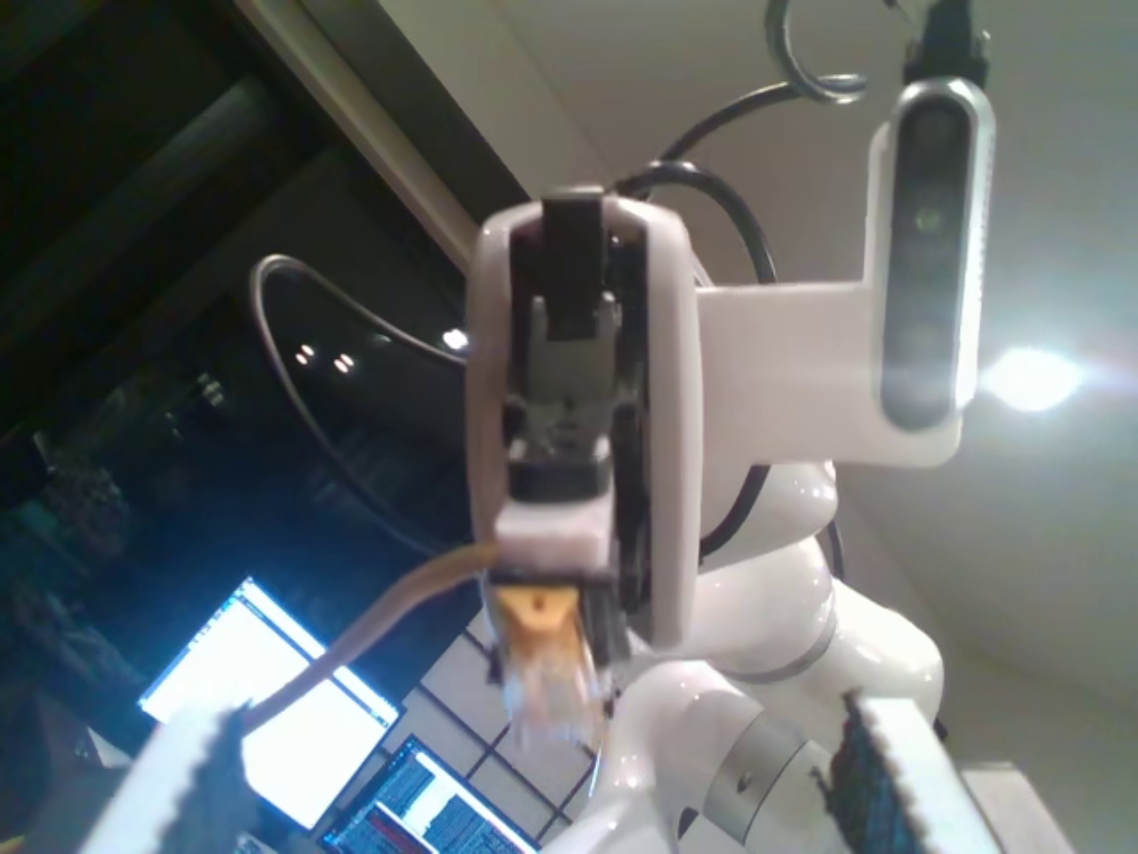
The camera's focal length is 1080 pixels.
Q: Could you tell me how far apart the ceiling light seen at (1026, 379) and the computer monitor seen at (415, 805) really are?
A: The computer monitor seen at (415, 805) lies at a distance from the ceiling light seen at (1026, 379) of about 168.9 centimetres.
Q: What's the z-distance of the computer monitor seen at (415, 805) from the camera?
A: The computer monitor seen at (415, 805) is at a depth of 253.4 centimetres.
